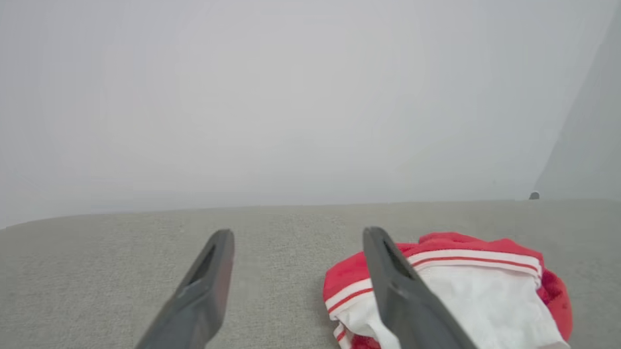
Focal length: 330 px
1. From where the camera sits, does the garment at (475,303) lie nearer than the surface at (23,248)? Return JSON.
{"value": true}
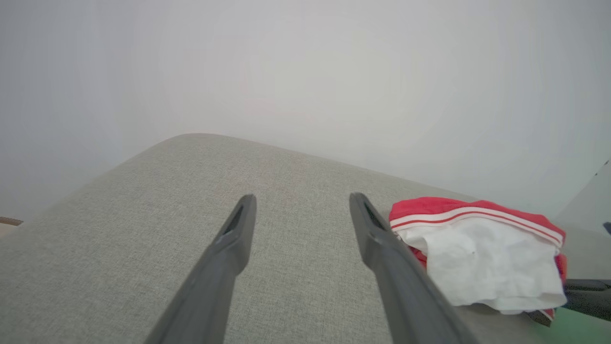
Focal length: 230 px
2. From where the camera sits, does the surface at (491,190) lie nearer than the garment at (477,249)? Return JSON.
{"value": false}
